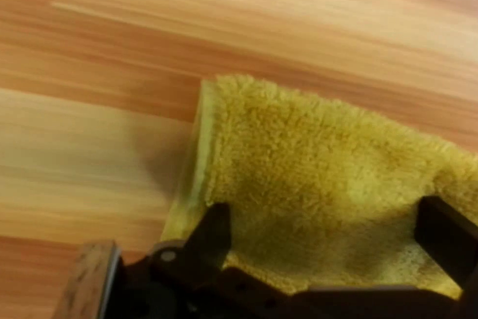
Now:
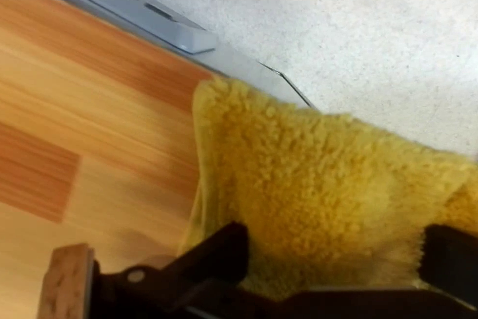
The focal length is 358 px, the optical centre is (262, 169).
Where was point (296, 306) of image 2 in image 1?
on the gripper
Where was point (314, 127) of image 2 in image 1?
moved
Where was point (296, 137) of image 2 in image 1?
moved
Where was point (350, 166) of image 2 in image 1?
moved
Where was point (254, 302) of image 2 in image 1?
on the gripper
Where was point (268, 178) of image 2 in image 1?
moved
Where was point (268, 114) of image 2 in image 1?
moved
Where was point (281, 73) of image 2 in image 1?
hidden
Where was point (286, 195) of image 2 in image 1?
moved
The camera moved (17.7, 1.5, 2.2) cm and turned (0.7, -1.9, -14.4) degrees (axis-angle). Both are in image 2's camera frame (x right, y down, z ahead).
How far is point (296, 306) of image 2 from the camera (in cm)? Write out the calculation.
In image 1: it moves with the camera, so can't triangulate
Depth ≈ 8.5 cm
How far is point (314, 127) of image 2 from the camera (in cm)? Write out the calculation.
In image 1: it moved, so can't triangulate
Depth ≈ 11.6 cm
